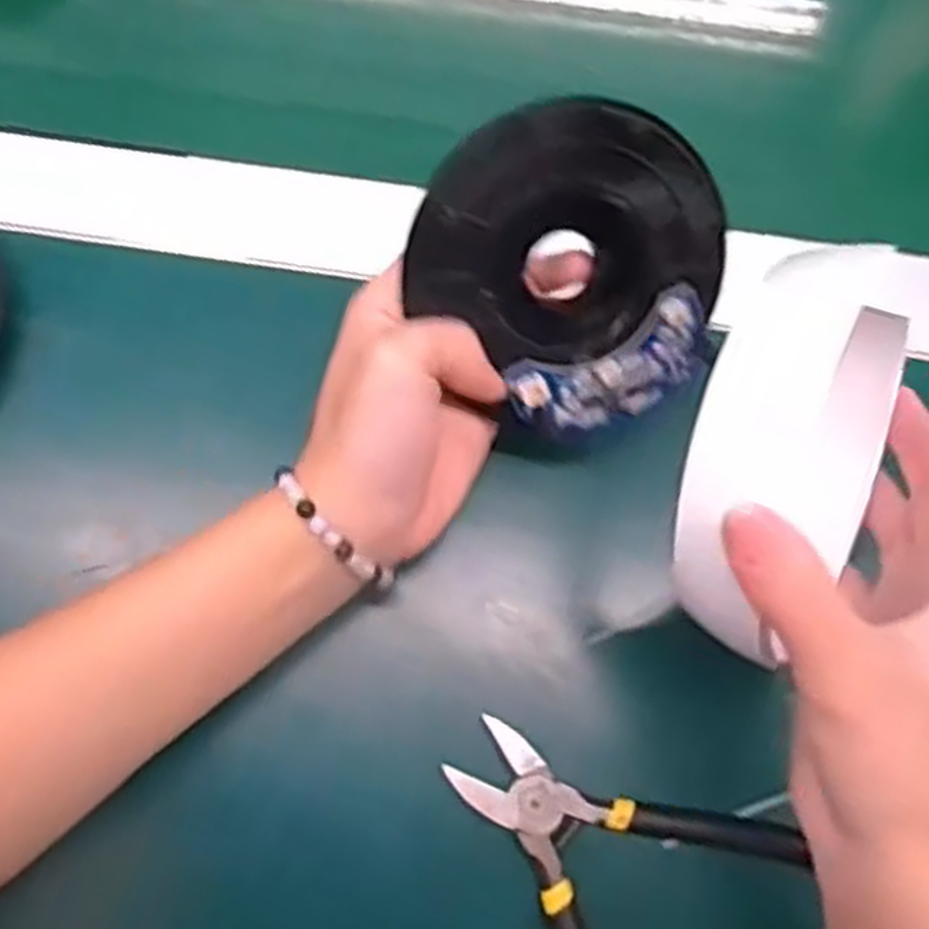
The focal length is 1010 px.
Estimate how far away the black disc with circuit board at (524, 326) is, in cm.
31.9
